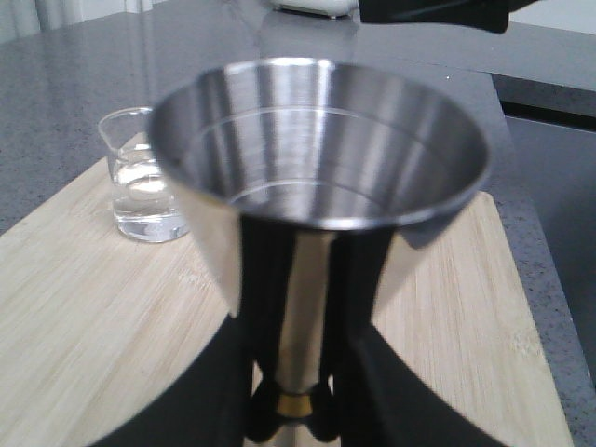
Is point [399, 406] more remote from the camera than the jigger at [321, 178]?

no

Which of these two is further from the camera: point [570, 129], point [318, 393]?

point [570, 129]

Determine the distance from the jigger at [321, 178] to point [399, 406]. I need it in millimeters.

~60 mm

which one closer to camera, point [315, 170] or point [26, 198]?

point [315, 170]

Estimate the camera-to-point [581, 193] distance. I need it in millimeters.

~773 mm

